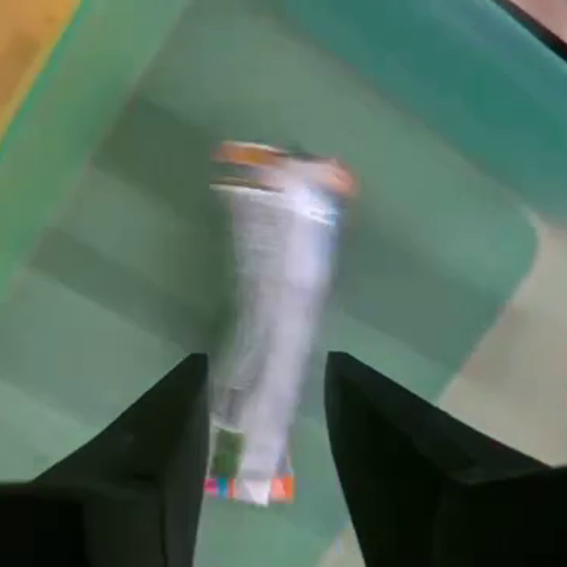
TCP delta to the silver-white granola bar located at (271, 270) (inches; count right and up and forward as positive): 0, 0, 2
